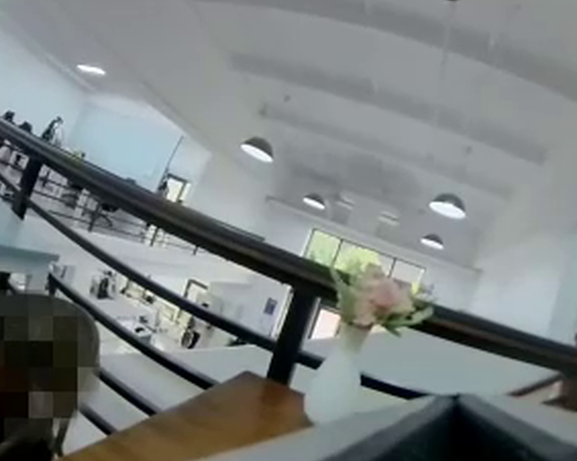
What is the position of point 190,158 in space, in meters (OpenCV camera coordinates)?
(-1.861, -1.319, 6.220)

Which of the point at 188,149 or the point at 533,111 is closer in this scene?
the point at 533,111

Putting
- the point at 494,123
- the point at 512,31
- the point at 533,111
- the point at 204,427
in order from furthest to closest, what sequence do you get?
the point at 494,123, the point at 533,111, the point at 512,31, the point at 204,427

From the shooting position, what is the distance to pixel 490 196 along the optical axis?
4.666 m

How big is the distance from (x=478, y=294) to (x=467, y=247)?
96.2 centimetres

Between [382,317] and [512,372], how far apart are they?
7.056 ft

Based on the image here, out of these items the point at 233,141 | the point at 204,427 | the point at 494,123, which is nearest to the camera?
the point at 204,427

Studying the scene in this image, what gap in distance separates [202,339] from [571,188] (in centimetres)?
568.9

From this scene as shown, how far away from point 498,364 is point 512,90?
322.9cm

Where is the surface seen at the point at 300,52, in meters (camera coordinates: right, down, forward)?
(0.003, -2.633, 4.503)

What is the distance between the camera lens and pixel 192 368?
3.472ft

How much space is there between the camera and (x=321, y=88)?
477.9cm

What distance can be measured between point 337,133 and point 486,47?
3.163 metres

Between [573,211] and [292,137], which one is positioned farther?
[292,137]

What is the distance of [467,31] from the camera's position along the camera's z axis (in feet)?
8.789

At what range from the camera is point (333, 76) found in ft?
15.206

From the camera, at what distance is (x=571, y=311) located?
2387 millimetres

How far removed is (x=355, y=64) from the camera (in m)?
4.145

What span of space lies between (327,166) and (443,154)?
2631 millimetres

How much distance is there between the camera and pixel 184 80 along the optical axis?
518.3cm

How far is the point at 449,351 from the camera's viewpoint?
1910 millimetres

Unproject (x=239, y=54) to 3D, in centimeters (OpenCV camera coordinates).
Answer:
(-101.2, -292.8, 529.3)
